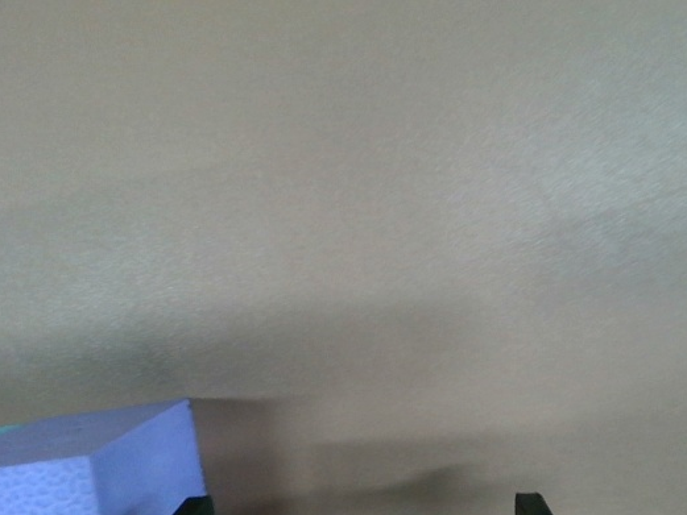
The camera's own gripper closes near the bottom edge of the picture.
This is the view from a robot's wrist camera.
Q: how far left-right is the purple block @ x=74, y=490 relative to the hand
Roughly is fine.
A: Left 7 cm.
